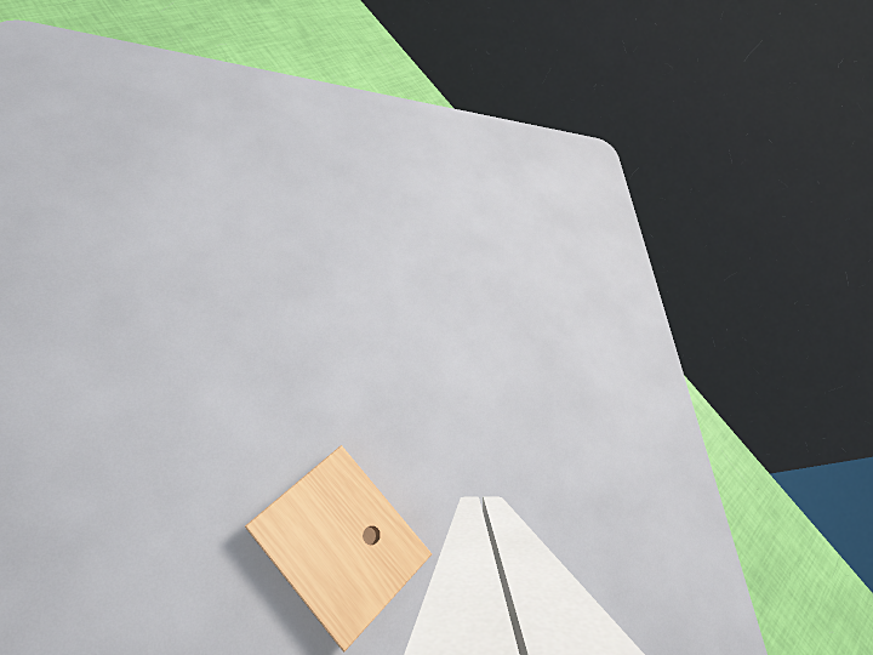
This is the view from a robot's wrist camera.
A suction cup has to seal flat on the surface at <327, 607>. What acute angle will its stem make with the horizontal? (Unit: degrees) 90 degrees
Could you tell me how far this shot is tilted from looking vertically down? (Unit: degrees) 31 degrees
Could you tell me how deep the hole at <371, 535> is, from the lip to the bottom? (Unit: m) 0.01 m
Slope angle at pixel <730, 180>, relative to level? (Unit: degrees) 90 degrees
